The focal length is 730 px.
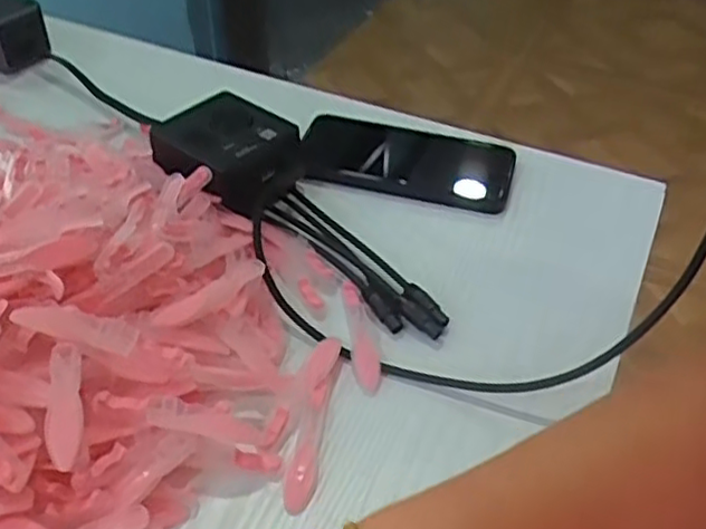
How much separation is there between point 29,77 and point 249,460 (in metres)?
0.43

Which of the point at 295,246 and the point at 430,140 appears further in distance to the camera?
the point at 430,140

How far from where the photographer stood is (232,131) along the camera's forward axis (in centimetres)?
48.7

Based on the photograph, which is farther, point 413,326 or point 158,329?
point 413,326

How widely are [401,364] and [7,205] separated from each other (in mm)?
239

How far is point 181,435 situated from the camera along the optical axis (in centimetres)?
34.3

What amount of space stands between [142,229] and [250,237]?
73 mm

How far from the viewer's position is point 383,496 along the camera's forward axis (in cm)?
35.6

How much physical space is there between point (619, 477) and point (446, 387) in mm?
120

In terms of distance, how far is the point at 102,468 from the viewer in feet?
1.08

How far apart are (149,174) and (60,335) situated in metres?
0.17

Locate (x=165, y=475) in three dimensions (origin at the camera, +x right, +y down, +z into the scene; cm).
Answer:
(-8.7, 9.8, 34.1)

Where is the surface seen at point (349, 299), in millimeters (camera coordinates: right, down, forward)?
(-2, 21, 438)

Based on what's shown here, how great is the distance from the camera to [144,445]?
1.103 ft

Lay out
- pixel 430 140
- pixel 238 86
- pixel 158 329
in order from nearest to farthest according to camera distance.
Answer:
pixel 158 329
pixel 430 140
pixel 238 86

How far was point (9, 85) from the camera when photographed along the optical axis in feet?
2.02

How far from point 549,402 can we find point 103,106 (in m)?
0.41

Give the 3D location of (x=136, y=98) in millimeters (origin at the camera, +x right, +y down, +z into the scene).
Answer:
(-189, -145, 643)

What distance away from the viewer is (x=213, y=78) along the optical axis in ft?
2.14

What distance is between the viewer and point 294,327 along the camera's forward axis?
42.3 cm

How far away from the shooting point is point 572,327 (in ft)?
1.56

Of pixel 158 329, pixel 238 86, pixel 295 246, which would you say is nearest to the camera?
pixel 158 329

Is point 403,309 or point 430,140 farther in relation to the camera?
point 430,140
